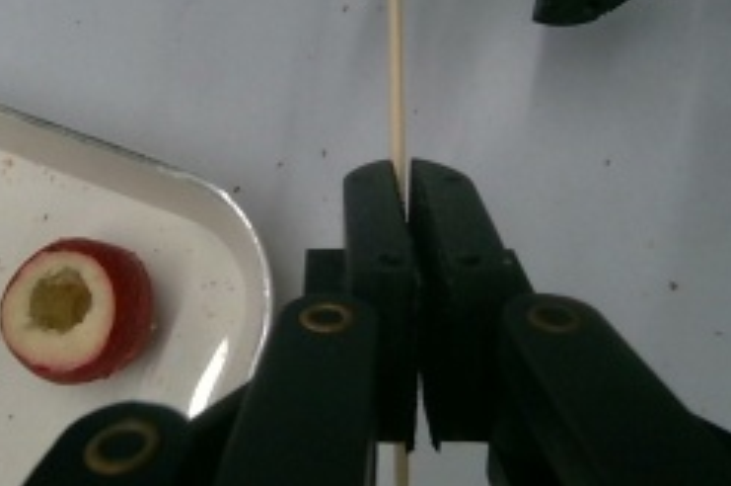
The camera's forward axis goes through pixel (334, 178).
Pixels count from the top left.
What are the coordinates, in mm, of the red cored fruit slice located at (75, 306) in a camera-centered frame with axes x right, y forward, z up?
Answer: (-55, 136, -27)
